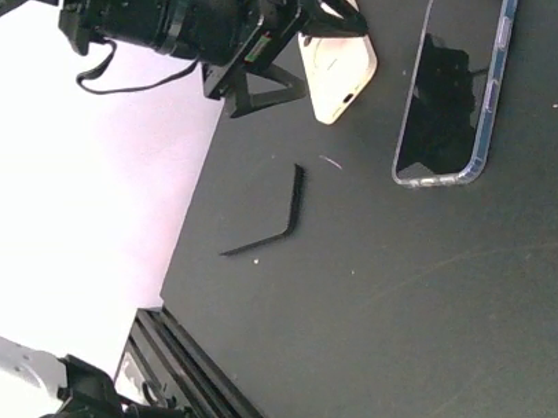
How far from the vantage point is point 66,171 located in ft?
2.423

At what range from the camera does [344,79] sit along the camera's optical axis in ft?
1.567

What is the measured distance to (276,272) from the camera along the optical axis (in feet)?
1.611

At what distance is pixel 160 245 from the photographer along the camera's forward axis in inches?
31.71

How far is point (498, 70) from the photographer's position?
32.2cm

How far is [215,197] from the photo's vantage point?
0.680 metres

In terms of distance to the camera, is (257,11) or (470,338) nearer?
(470,338)

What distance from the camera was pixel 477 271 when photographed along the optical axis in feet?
0.967

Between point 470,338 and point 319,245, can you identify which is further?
point 319,245

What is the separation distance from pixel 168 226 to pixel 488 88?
1.881 feet

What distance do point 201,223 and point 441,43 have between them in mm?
404

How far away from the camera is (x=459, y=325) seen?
29.4cm

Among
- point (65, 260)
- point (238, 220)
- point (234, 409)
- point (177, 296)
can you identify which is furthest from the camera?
point (65, 260)

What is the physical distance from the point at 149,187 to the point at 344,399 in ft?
1.676

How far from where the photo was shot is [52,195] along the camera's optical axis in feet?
2.412

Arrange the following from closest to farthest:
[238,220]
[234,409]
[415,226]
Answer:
1. [415,226]
2. [234,409]
3. [238,220]

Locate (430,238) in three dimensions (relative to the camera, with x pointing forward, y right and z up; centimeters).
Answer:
(33.6, 9.7, -1.9)

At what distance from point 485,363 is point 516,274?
5.0 centimetres

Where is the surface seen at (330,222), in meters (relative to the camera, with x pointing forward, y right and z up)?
(0.441, 0.043, -0.011)

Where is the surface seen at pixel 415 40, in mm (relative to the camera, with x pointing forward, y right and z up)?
(415, 105, 129)

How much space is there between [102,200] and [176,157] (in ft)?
0.390

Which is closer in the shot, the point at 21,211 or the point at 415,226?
the point at 415,226

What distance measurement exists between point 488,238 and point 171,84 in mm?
585
